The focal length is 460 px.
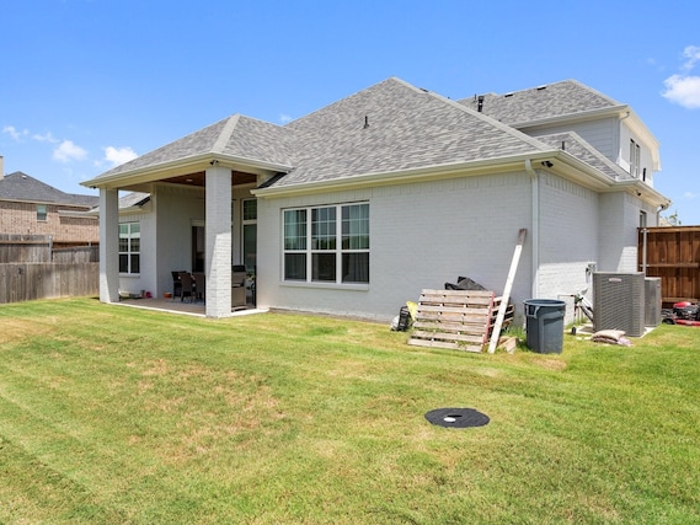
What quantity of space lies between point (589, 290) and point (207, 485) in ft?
35.8

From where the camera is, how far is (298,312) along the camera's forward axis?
12083mm

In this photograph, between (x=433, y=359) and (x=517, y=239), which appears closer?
(x=433, y=359)

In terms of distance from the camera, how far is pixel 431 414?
4.65 metres

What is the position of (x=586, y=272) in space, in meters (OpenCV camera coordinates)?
(5.80, 0.24, 11.44)

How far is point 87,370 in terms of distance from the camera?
266 inches

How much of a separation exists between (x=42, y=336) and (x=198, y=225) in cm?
827

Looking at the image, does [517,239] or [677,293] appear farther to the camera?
[677,293]

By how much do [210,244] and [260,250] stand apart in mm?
1909

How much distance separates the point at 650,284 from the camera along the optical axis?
1009 cm

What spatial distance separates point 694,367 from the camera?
666 centimetres

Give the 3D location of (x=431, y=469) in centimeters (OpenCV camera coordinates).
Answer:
(61, 156, 349)

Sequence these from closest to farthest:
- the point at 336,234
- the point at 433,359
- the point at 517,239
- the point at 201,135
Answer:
1. the point at 433,359
2. the point at 517,239
3. the point at 336,234
4. the point at 201,135

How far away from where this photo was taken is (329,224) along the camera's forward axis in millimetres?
11567

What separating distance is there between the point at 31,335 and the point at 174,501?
826 centimetres

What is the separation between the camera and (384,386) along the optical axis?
18.3 ft

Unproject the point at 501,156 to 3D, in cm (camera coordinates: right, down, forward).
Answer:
(284, -199, 869)

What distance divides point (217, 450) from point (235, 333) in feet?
17.0

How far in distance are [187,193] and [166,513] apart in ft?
49.4

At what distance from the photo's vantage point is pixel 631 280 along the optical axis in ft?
29.0

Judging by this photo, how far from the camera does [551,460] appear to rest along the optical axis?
3.59 meters

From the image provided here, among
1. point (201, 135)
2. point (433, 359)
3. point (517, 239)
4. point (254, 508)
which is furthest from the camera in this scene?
point (201, 135)

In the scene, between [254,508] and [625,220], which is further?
[625,220]
